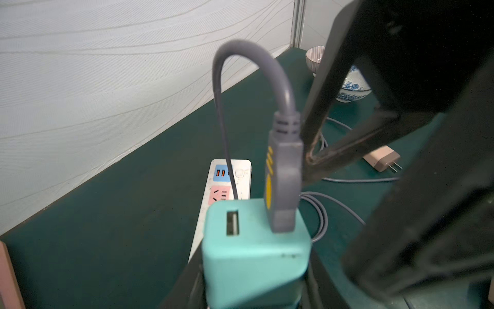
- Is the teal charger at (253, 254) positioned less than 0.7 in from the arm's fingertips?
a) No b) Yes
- a
